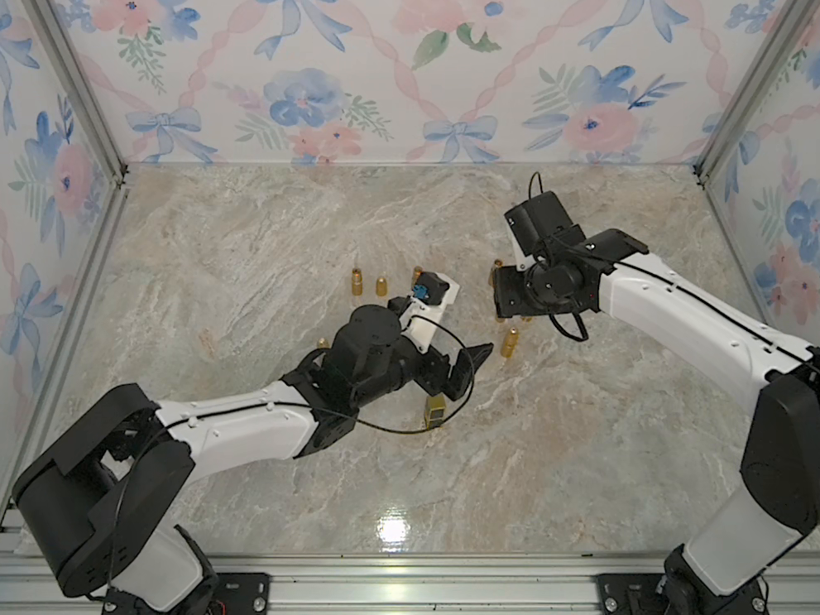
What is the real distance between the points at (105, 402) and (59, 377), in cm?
57.7
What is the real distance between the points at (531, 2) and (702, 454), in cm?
73.0
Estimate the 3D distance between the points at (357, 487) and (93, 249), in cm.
67.5
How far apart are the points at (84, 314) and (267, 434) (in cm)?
62.6
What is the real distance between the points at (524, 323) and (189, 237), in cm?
61.0
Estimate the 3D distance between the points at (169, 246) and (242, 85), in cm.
31.9
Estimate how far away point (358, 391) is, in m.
0.684
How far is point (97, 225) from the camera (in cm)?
120.6
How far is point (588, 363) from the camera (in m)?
0.971
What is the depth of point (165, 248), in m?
1.110
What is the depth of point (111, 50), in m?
1.064
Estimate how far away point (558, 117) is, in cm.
118.6
